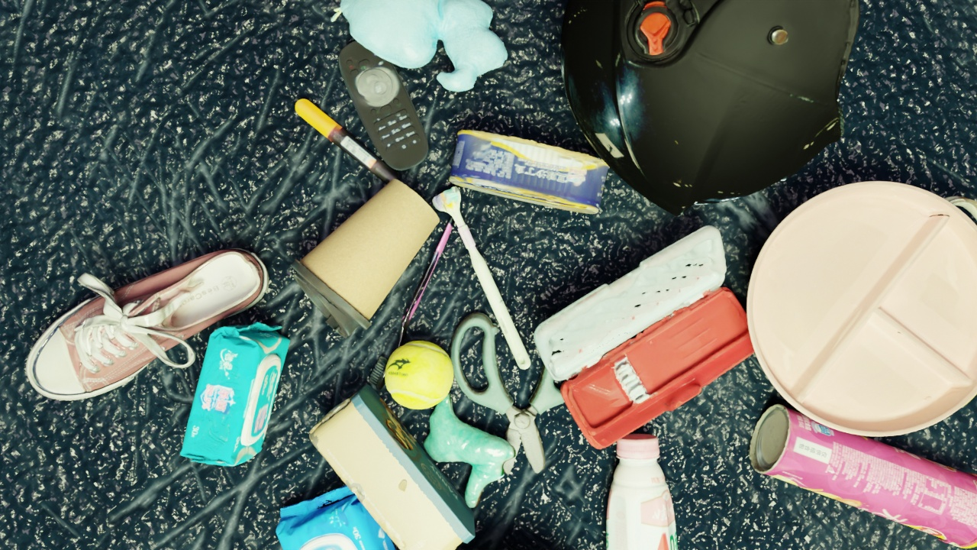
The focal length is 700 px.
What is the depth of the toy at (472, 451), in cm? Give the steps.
Edge pixels: (431, 414), (500, 478)
Real size parallel to the image plane ≈ 9.2 cm
Size in pixels = √((500 − 431)² + (478 − 414)²) = 94 px
Distance = focal length × real size / size in pixels = 700 × 9.2 / 94 = 68.5 cm
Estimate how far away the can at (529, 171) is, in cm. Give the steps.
Edge pixels: (453, 155), (602, 188)
Real size parallel to the image plane ≈ 14.6 cm
Size in pixels = √((602 − 453)² + (188 − 155)²) = 153 px
Distance = focal length × real size / size in pixels = 700 × 14.6 / 153 = 66.8 cm
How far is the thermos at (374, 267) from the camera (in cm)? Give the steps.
Edge pixels: (317, 307), (433, 209)
Real size parallel to the image plane ≈ 14.3 cm
Size in pixels = √((433 − 317)² + (307 − 209)²) = 152 px
Distance = focal length × real size / size in pixels = 700 × 14.3 / 152 = 65.9 cm
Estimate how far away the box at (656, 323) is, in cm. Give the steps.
Edge pixels: (559, 392), (733, 292)
Real size parallel to the image plane ≈ 19.0 cm
Size in pixels = √((733 − 559)² + (392 − 292)²) = 201 px
Distance = focal length × real size / size in pixels = 700 × 19.0 / 201 = 66.2 cm
